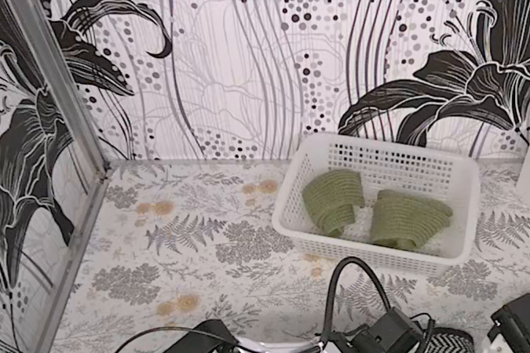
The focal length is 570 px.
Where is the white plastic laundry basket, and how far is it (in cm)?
(421, 203), 105.3 cm
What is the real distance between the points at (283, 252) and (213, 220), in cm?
16.2
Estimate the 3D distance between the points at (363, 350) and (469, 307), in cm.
32.8
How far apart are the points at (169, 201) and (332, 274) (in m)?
0.546
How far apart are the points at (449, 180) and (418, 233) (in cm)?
16.4
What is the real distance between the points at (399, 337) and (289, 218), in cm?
39.2
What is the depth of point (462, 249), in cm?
96.7
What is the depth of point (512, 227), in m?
1.123
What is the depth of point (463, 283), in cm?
104.4
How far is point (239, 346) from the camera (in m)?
0.526
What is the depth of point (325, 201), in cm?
107.5
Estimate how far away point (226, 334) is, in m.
0.532
